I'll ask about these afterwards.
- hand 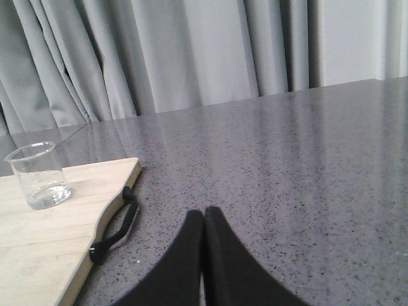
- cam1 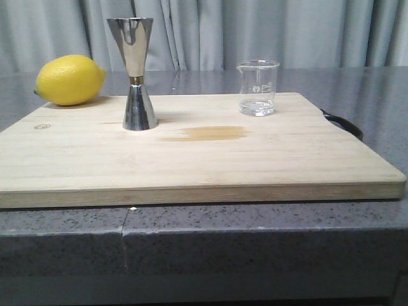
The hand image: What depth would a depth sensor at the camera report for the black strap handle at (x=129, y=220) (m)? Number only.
0.302
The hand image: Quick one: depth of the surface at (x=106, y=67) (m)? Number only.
0.716
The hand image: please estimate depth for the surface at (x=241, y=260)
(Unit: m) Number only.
0.080
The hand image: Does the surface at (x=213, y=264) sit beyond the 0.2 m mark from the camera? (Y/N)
N
